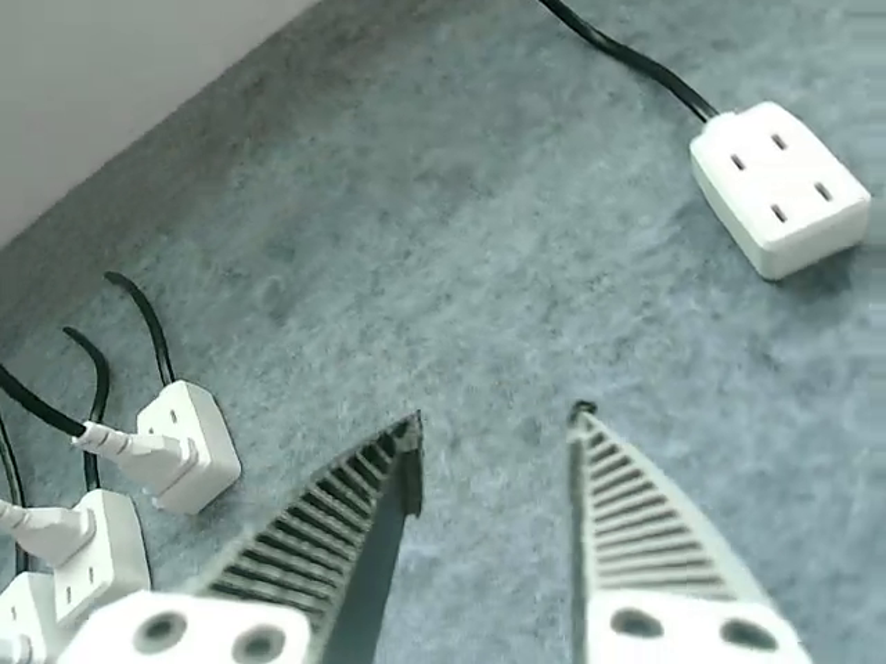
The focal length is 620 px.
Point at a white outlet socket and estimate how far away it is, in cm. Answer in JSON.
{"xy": [183, 411], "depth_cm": 24.9}
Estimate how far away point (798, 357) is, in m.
0.170
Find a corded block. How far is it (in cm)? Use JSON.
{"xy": [792, 206], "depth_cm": 16.8}
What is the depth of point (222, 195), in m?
0.340
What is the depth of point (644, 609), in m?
0.077
